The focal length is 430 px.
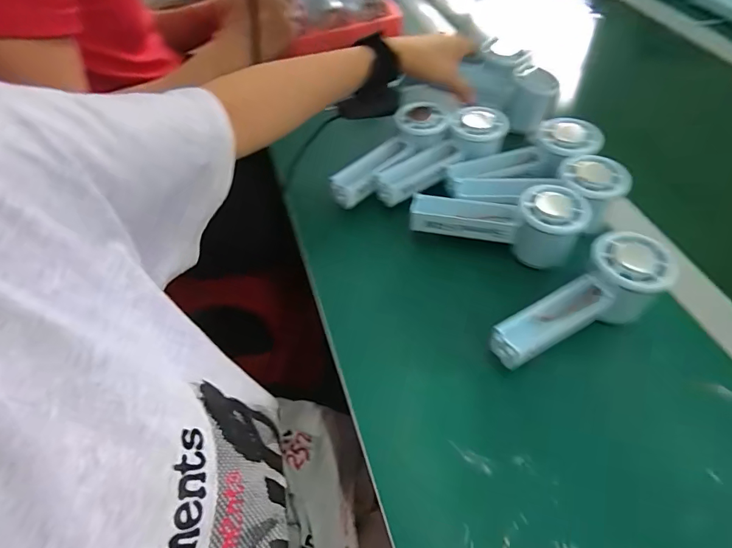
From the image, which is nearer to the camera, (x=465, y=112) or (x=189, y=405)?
(x=189, y=405)

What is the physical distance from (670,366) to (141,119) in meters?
0.426

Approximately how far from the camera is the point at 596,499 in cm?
28.9

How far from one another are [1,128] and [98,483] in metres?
0.162

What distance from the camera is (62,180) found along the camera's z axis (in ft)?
0.697

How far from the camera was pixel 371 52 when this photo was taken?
16.51 inches

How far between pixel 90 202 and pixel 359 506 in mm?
400

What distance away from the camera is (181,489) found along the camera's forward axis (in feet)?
0.705

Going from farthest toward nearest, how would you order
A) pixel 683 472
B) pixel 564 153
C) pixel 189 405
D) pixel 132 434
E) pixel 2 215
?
1. pixel 564 153
2. pixel 683 472
3. pixel 189 405
4. pixel 132 434
5. pixel 2 215

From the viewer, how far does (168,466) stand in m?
0.213

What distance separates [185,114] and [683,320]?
0.423 metres

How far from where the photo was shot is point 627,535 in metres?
0.274

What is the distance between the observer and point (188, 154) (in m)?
0.312

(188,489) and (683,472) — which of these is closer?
(188,489)

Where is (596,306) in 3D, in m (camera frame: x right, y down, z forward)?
(0.180, 0.025, 0.331)

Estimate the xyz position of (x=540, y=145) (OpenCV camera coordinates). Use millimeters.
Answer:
(177, -131, 427)

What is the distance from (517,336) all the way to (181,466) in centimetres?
24.4

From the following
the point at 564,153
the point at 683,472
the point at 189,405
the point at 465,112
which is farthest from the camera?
the point at 465,112

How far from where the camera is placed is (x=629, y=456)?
1.005 ft

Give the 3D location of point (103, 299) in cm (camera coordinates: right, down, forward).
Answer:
(-14.0, 1.3, 23.1)

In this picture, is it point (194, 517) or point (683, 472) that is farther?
point (683, 472)

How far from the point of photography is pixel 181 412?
0.764 feet

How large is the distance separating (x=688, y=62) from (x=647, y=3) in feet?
0.406
